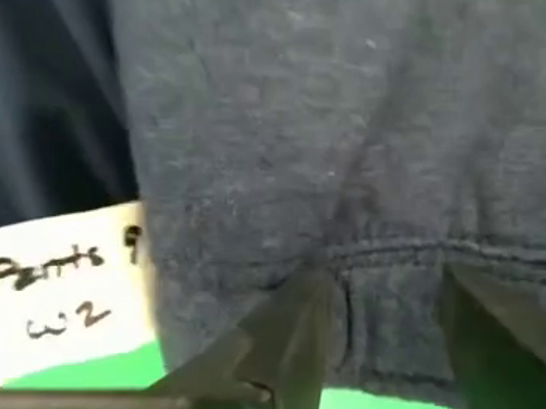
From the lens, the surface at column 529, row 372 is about 6 cm away.
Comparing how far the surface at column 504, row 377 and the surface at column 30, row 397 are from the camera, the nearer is the surface at column 30, row 397.
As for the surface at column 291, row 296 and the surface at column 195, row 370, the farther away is the surface at column 291, row 296.
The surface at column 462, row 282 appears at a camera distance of 9 cm.
